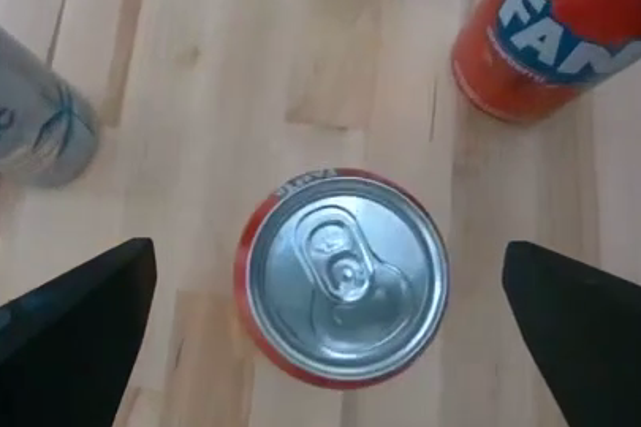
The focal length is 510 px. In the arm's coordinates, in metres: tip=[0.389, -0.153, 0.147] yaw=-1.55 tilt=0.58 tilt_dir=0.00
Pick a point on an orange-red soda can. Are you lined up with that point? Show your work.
Orange-red soda can: pixel (339, 277)
Going straight down, the gripper lands at: (321, 268)
Error right in the picture ≈ 0.005 m
Error up in the picture ≈ -0.002 m
Picture right, in the arm's axes = (cos(yaw), sin(yaw)) = (cos(-1.55), sin(-1.55)) = (0.021, -1.000)
Picture up, in the arm's axes = (-sin(yaw), cos(yaw)) = (1.000, 0.021)
Move = error right · picture right + error up · picture up = 0.005 · (0.021, -1.000) + (-0.002) · (1.000, 0.021) = (-0.002, -0.005) m
New position = tip + move = (0.389, -0.153) + (-0.002, -0.005) = (0.387, -0.158) m
Distance to move = √((-0.002)² + (-0.005)²) = 0.005 m
Lined up (within 0.02 m)? 0.005 < 0.02, so yes
